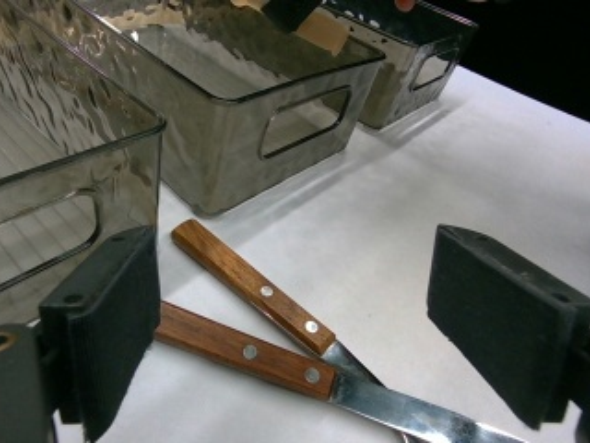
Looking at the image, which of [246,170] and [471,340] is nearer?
[471,340]

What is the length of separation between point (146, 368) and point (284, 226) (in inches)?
4.52

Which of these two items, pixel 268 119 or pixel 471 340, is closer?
pixel 471 340

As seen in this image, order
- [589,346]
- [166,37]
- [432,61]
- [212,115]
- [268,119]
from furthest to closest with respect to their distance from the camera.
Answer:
[166,37], [432,61], [268,119], [212,115], [589,346]

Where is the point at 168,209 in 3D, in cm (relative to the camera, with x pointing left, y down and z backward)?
(7.3, -0.7, -22.7)

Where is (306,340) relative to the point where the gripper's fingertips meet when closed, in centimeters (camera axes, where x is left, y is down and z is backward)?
(-0.5, 4.5, -6.4)

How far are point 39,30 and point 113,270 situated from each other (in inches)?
7.36

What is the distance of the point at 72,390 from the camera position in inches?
2.45

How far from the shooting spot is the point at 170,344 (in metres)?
0.169

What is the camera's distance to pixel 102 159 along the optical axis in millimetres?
137

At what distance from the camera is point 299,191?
0.271 metres

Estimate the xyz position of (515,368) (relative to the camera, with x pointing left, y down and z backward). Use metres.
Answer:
(-0.041, 0.027, -0.078)

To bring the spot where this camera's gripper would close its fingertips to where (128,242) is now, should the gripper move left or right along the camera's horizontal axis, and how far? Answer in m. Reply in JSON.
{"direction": "left", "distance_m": 0.037}

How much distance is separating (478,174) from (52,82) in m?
0.321

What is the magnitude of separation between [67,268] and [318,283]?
122 millimetres

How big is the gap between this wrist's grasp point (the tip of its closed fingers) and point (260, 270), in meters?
0.103

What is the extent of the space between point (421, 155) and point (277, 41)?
15.3 cm

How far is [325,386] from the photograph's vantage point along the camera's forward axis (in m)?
0.163

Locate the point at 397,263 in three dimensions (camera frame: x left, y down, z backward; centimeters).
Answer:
(-6.0, 2.5, -24.4)

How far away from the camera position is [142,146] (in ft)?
0.489

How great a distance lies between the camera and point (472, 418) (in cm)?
18.4

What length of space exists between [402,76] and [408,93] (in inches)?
1.35

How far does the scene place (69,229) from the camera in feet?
0.639

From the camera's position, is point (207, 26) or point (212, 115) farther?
point (207, 26)

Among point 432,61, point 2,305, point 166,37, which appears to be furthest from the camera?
point 166,37

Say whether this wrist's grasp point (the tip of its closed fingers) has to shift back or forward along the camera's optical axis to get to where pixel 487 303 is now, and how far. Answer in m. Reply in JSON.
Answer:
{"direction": "back", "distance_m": 0.030}

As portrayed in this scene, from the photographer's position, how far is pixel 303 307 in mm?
203
